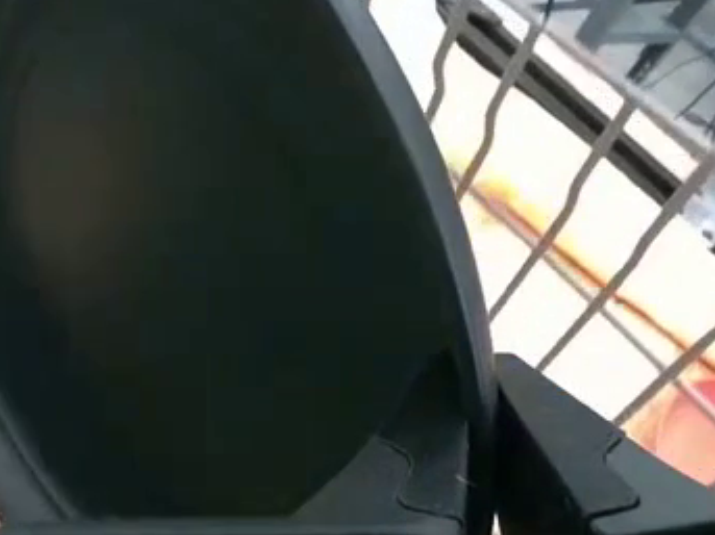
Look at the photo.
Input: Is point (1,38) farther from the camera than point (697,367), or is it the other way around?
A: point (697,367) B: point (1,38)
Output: A
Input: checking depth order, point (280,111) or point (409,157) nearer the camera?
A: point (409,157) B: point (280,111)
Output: A
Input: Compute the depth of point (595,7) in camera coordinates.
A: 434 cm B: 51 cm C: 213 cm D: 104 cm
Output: C
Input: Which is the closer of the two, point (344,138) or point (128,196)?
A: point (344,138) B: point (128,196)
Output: A
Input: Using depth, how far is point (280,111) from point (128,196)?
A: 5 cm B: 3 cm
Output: A
